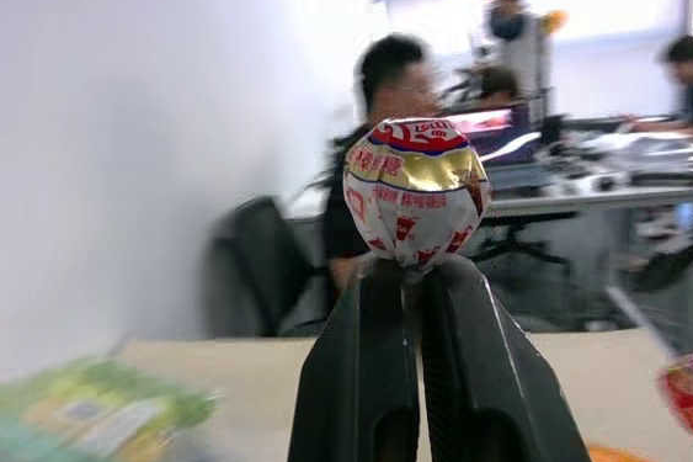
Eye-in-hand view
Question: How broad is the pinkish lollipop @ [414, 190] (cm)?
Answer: 2.5

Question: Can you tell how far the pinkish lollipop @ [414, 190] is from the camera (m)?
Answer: 0.082

